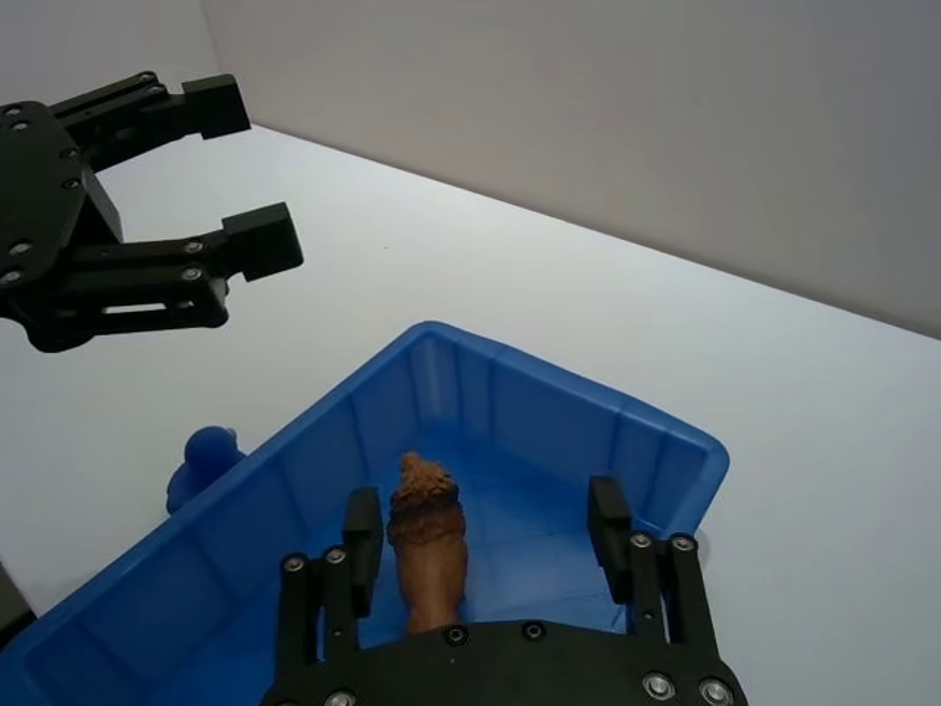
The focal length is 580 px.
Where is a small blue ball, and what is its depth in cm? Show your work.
Pixel: (208, 449)
Endpoints: (168, 485), (234, 434)
Span in pixels = sqrt((234 - 168)**2 + (485 - 434)**2) = 83 px
Physical span ~ 4.7 cm
Distance from the camera = focal length * physical span / span in pixels = 580 * 4.7 / 83 = 32.8 cm
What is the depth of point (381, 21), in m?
0.586
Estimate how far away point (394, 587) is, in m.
0.285
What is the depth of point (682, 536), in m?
0.150
